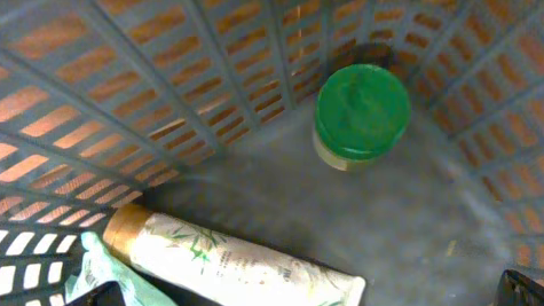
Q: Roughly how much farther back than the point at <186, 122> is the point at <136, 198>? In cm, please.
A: 7.0 centimeters
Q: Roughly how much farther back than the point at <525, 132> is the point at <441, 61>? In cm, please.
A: 4.3 centimeters
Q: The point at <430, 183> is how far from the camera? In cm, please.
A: 32.1 centimeters
